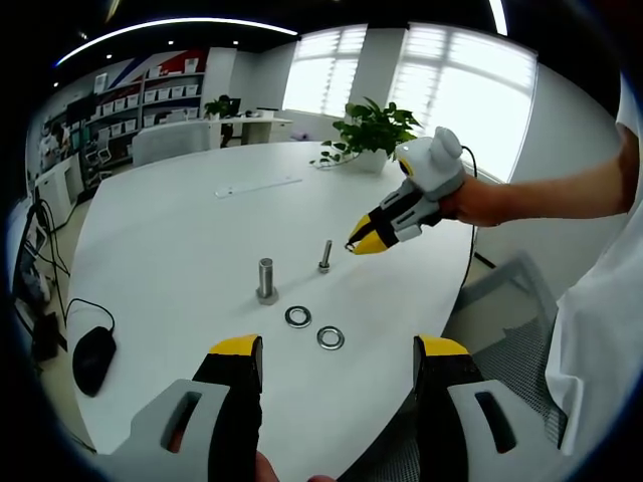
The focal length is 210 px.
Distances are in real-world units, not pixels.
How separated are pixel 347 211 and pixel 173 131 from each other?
99.5 centimetres

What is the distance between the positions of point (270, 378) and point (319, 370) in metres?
0.060

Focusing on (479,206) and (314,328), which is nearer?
(479,206)

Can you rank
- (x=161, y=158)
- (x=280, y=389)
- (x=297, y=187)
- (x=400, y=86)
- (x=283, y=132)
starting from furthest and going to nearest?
(x=283, y=132)
(x=400, y=86)
(x=161, y=158)
(x=297, y=187)
(x=280, y=389)

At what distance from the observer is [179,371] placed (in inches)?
6.57

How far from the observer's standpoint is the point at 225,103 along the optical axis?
247.6 cm

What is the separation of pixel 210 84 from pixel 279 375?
560.9 cm

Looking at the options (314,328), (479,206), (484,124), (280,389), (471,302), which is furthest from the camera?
(484,124)

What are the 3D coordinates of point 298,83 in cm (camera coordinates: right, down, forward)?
(-66.1, -302.5, 309.9)

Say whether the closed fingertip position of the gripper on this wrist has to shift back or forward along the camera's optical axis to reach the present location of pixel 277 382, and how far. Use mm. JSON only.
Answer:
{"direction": "forward", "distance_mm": 83}

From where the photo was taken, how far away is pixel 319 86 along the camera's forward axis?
2856 mm

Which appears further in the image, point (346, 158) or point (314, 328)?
point (346, 158)

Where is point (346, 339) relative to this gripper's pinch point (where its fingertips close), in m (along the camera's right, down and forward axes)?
(0.012, 0.068, 0.149)

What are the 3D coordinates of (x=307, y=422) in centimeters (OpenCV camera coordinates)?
(-2.8, 18.8, 16.6)

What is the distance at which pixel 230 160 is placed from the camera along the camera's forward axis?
0.784 m

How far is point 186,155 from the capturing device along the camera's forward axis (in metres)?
0.803

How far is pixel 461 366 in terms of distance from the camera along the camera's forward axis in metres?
0.066

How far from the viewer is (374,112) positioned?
33.20 inches

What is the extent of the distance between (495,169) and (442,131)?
7.786 ft

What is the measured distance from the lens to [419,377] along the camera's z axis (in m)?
0.076

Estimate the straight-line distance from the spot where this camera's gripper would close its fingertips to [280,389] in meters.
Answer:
0.142

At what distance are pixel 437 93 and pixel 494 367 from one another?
2.719 m

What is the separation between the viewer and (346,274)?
0.371 metres

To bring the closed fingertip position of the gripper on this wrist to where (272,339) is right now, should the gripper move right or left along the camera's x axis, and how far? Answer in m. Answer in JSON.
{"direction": "left", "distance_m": 0.081}

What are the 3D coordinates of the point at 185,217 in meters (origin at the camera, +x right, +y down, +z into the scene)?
(-0.346, -0.065, 0.403)

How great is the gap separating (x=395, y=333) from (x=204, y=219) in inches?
17.58

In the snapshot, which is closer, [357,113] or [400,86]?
[357,113]
